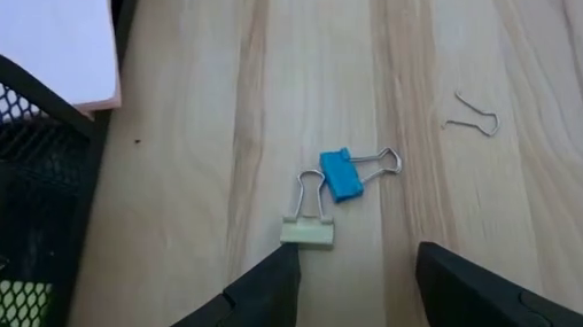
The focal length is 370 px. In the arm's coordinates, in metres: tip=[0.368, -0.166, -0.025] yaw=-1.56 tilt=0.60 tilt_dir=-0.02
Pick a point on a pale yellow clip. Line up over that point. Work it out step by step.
Pale yellow clip: pixel (308, 233)
Going straight down, the gripper lands at: (353, 257)
Gap right in the picture ≈ -0.013 m
Gap up in the picture ≈ 0.006 m
Picture right, in the arm's axes = (cos(yaw), sin(yaw)) = (cos(-1.56), sin(-1.56)) = (0.011, -1.000)
Picture up, in the arm's axes = (-sin(yaw), cos(yaw)) = (1.000, 0.011)
Move = gap right * picture right + gap up * picture up = -0.013 * (0.011, -1.000) + 0.006 * (1.000, 0.011) = (0.006, 0.013) m
Target = tip + move = (0.368, -0.166) + (0.006, 0.013) = (0.374, -0.153) m
Length of the move = sqrt(0.006^2 + 0.013^2) = 0.014 m
Lined up before the move (within 0.02 m)? 0.014 < 0.02, so yes
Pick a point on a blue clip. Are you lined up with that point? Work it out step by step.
Blue clip: pixel (341, 172)
Going straight down, the gripper lands at: (353, 257)
Gap right in the picture ≈ -0.003 m
Gap up in the picture ≈ 0.025 m
Picture right, in the arm's axes = (cos(yaw), sin(yaw)) = (cos(-1.56), sin(-1.56)) = (0.011, -1.000)
Picture up, in the arm's axes = (-sin(yaw), cos(yaw)) = (1.000, 0.011)
Move = gap right * picture right + gap up * picture up = -0.003 * (0.011, -1.000) + 0.025 * (1.000, 0.011) = (0.025, 0.003) m
Target = tip + move = (0.368, -0.166) + (0.025, 0.003) = (0.393, -0.163) m
Length of the move = sqrt(0.025^2 + 0.003^2) = 0.025 m
Lined up (within 0.02 m)? 0.025 >= 0.02, so no
